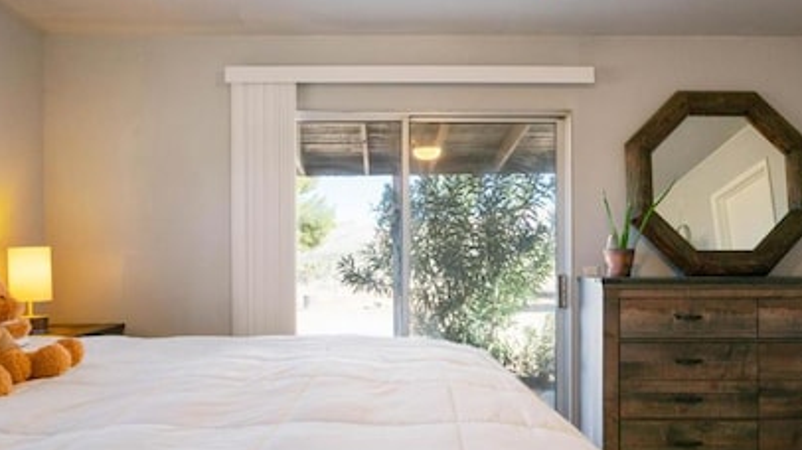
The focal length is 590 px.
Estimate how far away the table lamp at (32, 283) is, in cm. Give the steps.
Edge pixels: (32, 246), (34, 330)
Actual span ≈ 38.7 cm
Span in pixels = √((34 − 32)² + (330 − 246)²) = 84 px
Distance from the camera = focal length × actual span ÷ span in pixels = 590 × 38.7 ÷ 84 = 271.8 cm
